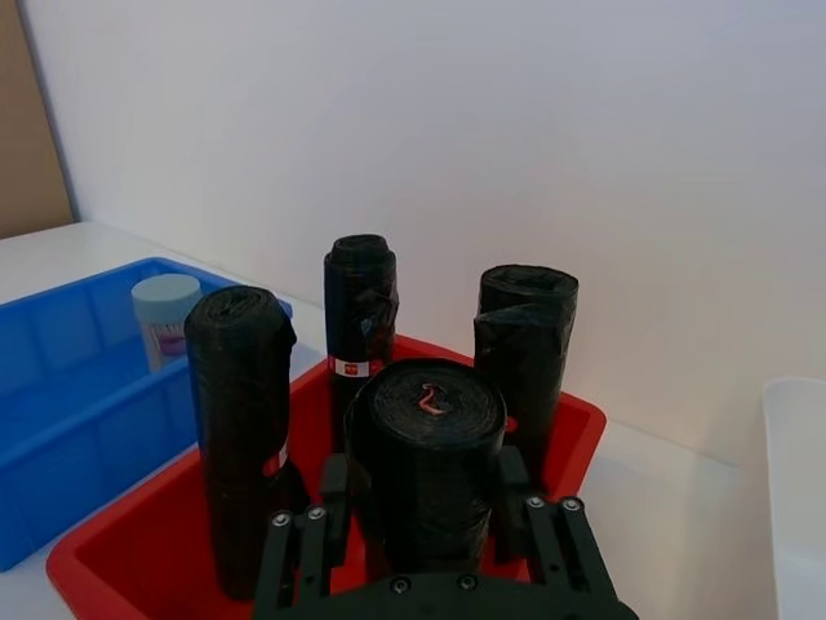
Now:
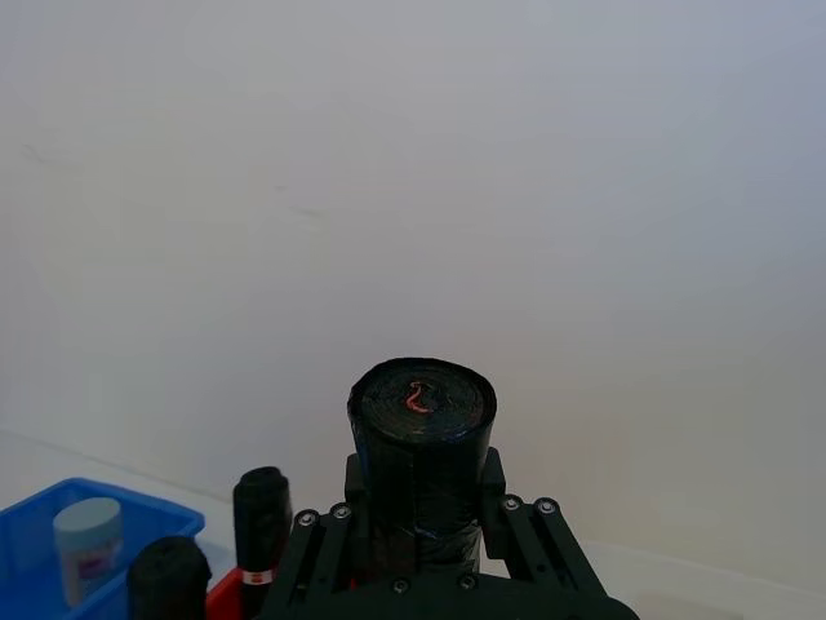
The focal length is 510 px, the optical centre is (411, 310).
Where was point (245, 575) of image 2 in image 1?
[338, 364]
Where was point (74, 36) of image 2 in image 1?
out of view
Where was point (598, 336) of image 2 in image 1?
out of view
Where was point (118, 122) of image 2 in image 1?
out of view
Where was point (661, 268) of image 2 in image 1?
out of view
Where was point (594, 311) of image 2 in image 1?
out of view
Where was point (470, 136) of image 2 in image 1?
out of view
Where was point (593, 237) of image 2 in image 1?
out of view
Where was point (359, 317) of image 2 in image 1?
[494, 66]
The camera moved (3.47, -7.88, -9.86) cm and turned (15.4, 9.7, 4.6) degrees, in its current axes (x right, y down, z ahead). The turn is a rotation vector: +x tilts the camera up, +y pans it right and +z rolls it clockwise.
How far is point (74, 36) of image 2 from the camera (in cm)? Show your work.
Match in image 1: out of view, so can't triangulate
Depth by eye ≈ 56.8 cm
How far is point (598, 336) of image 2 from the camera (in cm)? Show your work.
Match in image 1: out of view, so can't triangulate
Depth by eye ≈ 41.6 cm
